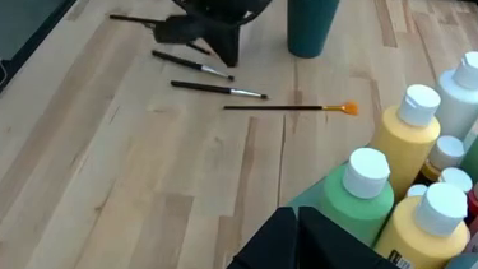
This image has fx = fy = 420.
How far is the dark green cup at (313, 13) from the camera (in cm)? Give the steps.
True size ≈ 6.4 cm
Opposite edges: (288, 14), (334, 13)
Size in the image = √((334 - 288)² + (14 - 13)²) = 46 px
Depth = focal length × true size / size in the image = 420 × 6.4 / 46 = 58.4 cm
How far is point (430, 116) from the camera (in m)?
0.32
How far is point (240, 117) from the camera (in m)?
0.53
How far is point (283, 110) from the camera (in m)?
0.54
